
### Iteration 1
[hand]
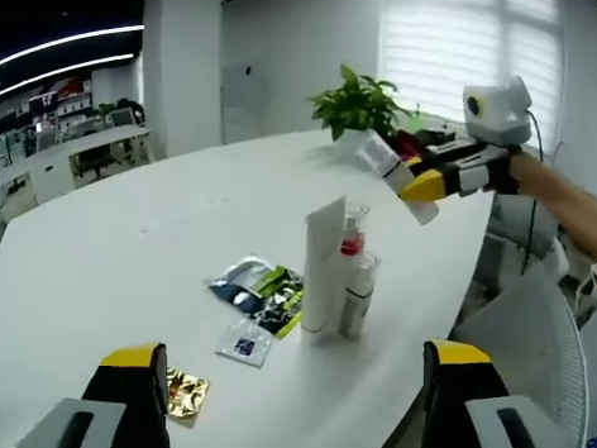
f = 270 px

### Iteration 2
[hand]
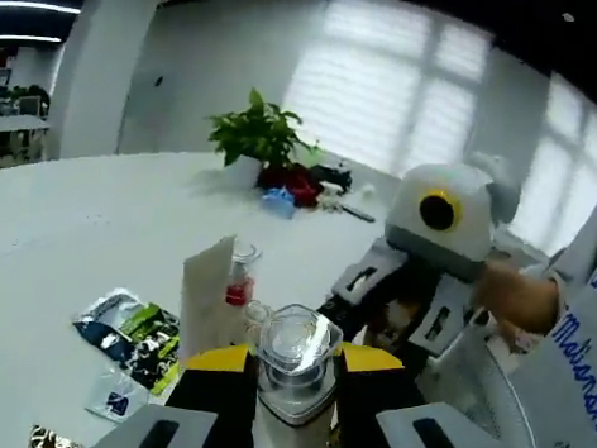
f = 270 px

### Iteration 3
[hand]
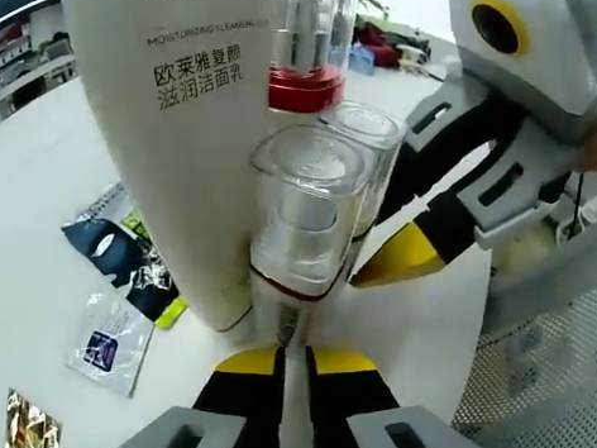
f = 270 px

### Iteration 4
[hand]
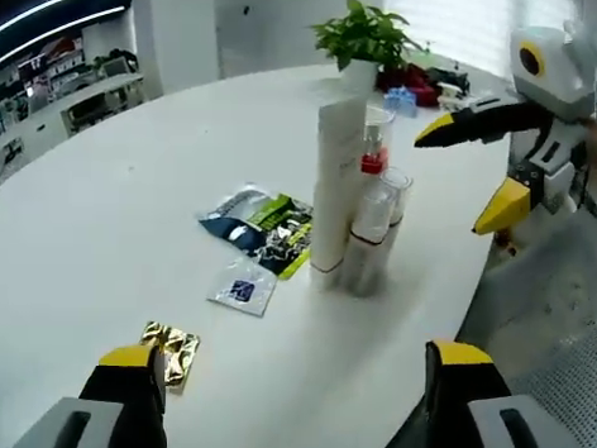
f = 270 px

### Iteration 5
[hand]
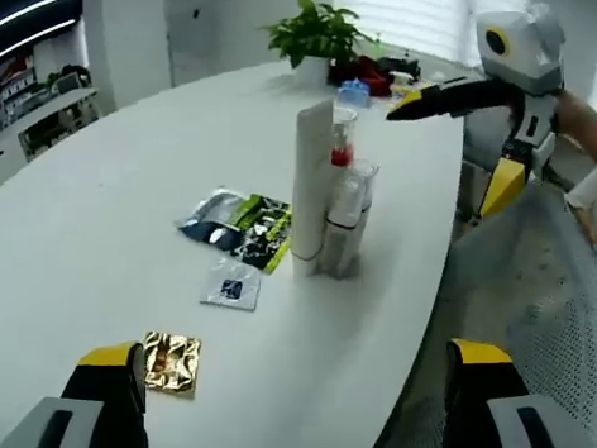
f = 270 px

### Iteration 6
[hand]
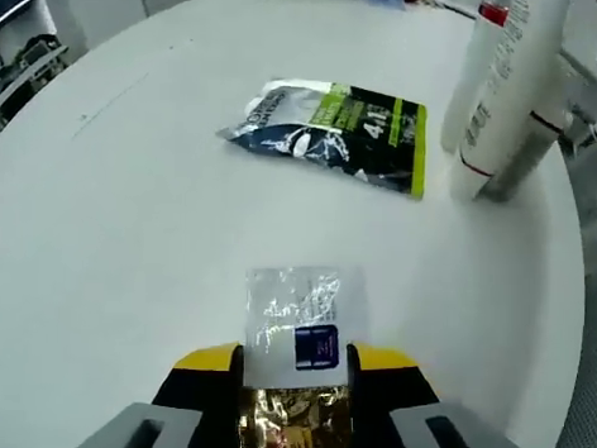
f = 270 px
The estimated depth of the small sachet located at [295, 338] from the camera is thirteen centimetres.
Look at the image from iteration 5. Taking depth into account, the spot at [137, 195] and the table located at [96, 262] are fifteen centimetres apart.
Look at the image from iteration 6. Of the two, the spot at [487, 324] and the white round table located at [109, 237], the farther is the white round table located at [109, 237].
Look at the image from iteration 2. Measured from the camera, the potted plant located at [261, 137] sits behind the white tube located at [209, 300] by seventy-three centimetres.
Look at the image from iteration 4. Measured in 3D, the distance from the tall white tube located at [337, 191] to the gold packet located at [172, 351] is twenty-one centimetres.
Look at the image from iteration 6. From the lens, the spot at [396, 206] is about seventeen centimetres away.
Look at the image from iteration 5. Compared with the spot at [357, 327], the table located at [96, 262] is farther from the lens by four centimetres.
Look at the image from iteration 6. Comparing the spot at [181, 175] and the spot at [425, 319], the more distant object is the spot at [181, 175].
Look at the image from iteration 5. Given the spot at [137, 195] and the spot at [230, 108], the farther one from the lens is the spot at [230, 108].
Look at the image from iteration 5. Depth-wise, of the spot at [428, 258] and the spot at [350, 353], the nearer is the spot at [350, 353].
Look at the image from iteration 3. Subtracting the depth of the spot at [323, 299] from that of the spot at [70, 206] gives eleven centimetres.
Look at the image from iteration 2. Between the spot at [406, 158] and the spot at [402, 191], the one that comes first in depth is the spot at [402, 191].
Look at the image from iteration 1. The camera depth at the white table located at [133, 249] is forty-seven centimetres.
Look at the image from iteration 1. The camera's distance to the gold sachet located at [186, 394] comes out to twenty-four centimetres.
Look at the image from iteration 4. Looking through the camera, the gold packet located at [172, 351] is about twenty-one centimetres away.
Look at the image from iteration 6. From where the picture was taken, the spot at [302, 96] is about twenty-three centimetres away.
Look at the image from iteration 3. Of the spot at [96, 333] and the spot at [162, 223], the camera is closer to the spot at [162, 223].
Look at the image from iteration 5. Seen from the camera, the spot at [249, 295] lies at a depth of twenty-eight centimetres.
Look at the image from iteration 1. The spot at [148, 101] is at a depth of two hundred forty-six centimetres.
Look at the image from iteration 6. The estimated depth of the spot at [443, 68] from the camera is twenty-nine centimetres.
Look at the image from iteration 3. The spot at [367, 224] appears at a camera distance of ten centimetres.
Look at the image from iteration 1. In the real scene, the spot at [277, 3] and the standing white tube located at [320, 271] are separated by three hundred thirty-seven centimetres, point to point.
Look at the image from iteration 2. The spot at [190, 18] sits two hundred thirty-five centimetres from the camera.
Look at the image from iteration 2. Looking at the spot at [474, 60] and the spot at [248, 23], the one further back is the spot at [248, 23].
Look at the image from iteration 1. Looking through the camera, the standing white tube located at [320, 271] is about twenty-five centimetres away.
